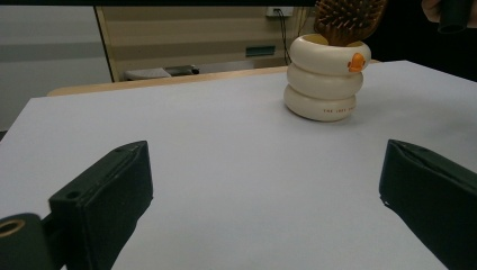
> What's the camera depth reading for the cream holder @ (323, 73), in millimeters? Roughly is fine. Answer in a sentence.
The camera is separated from the cream holder @ (323, 73) by 297 millimetres.
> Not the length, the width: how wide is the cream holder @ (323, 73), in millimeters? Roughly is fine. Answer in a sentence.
To fit around the cream holder @ (323, 73), the fingers should spread 96 millimetres.
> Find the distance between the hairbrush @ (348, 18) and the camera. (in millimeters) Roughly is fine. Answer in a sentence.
The hairbrush @ (348, 18) sits 300 millimetres from the camera.
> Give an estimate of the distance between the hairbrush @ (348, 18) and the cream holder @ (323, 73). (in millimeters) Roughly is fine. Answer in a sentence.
The Euclidean distance from the hairbrush @ (348, 18) to the cream holder @ (323, 73) measures 76 millimetres.
